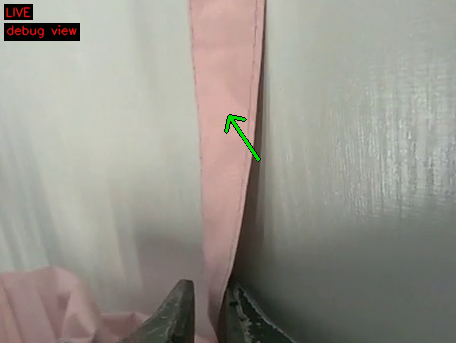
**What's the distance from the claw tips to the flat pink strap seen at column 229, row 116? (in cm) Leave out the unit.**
5.6

